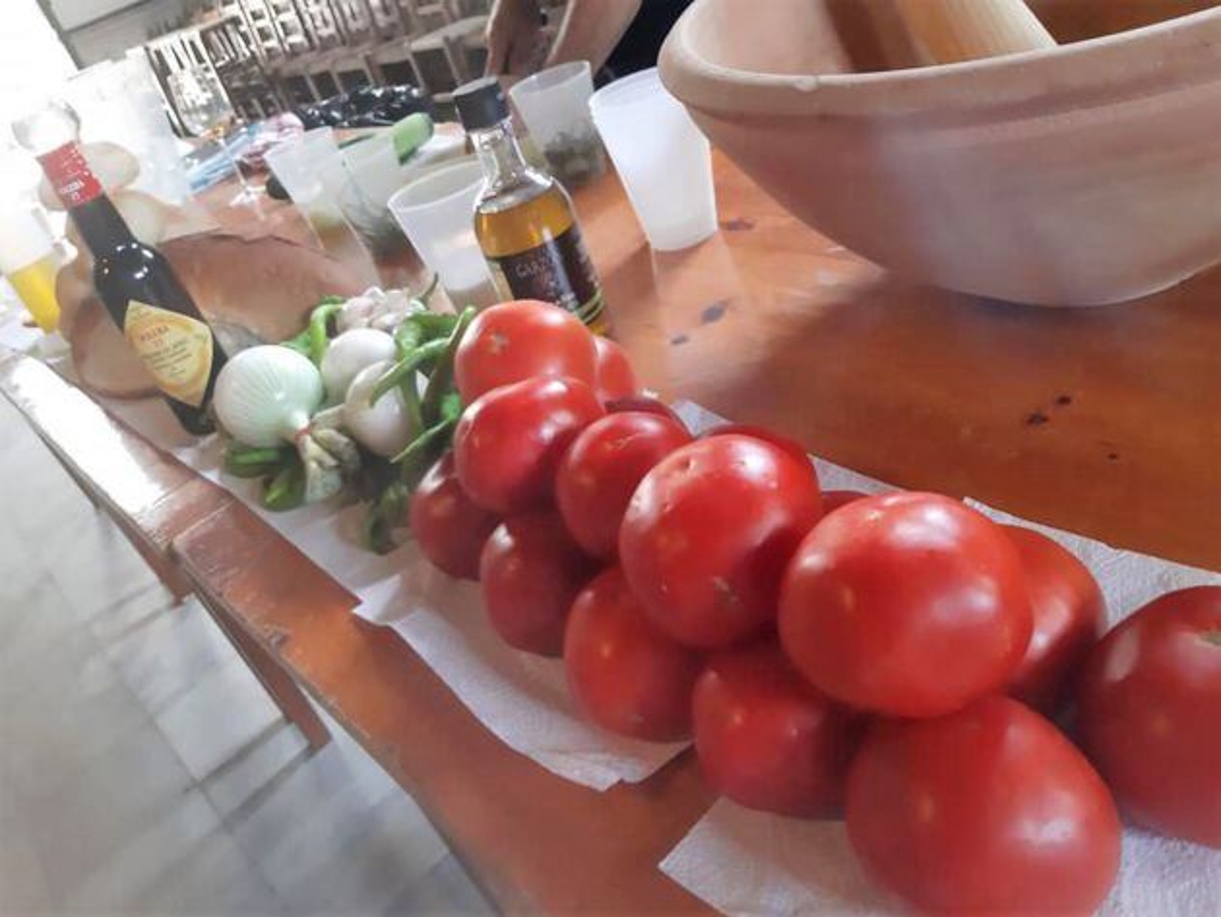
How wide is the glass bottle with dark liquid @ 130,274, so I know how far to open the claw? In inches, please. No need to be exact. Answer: 2
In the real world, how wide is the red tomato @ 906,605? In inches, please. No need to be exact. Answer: 4
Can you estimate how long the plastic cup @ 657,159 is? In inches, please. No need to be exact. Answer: 5
